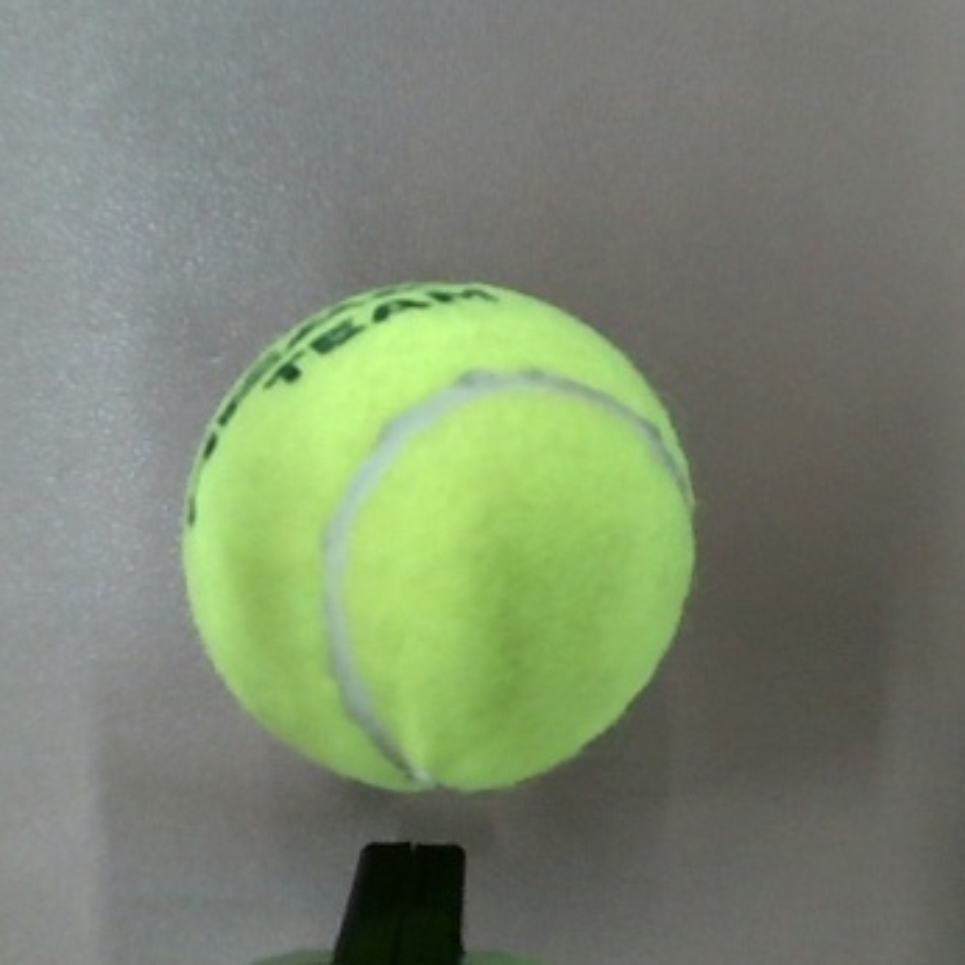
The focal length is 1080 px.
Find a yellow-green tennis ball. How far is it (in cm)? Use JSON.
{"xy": [442, 506], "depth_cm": 11.3}
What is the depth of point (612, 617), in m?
0.122
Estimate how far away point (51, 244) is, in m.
0.155
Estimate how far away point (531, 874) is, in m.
0.173
